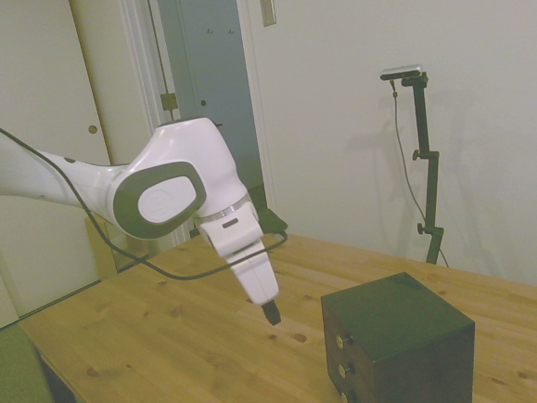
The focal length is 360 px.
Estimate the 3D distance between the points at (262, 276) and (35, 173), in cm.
31.1
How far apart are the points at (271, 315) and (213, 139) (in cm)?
28.7
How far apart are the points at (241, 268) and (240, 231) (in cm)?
4.6
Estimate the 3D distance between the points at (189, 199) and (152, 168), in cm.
5.6
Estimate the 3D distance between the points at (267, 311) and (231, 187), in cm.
21.0
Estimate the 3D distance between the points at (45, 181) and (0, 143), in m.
0.075
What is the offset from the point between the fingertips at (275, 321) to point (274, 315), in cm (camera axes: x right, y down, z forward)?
-0.3, -1.6, -1.4
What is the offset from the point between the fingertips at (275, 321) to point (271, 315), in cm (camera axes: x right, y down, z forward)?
-0.7, -1.6, -1.6
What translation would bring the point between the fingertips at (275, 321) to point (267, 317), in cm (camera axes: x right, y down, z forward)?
-1.3, -1.4, -1.7
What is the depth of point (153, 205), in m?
0.421
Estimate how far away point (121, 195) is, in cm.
41.3
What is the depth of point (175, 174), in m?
0.433
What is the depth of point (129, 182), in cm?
41.6
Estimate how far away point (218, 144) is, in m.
0.482
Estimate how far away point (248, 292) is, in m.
0.454
